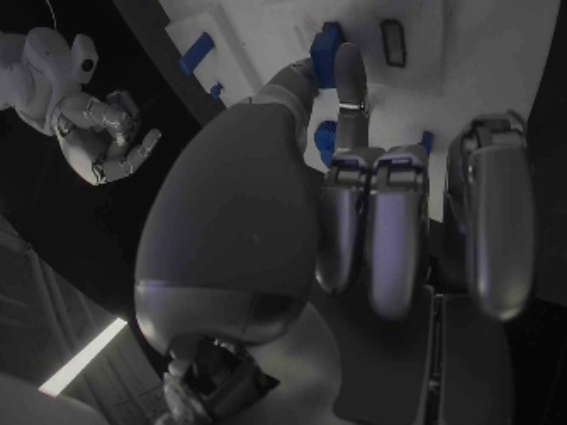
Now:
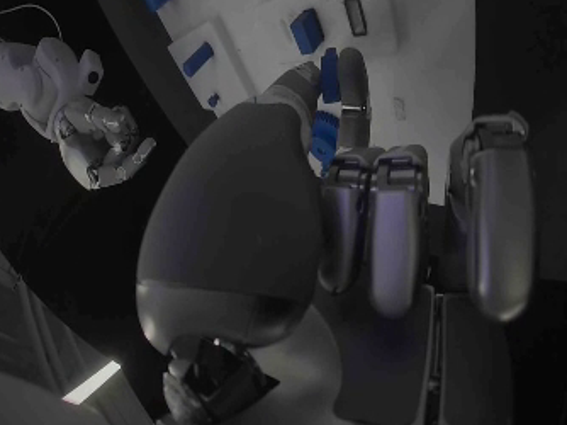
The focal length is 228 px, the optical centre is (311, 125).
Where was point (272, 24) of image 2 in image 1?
[284, 27]
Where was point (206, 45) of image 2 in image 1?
[205, 35]
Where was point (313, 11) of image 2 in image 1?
[337, 25]
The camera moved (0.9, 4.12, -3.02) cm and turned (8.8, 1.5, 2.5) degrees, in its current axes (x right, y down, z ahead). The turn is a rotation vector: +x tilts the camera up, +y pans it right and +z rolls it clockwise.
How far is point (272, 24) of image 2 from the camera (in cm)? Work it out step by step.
Match in image 1: (284, 27)
Lens distortion: too large to triangulate
Depth ≈ 18.9 cm
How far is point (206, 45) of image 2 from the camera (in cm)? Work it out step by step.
Match in image 1: (205, 35)
Lens distortion: too large to triangulate
Depth ≈ 24.3 cm
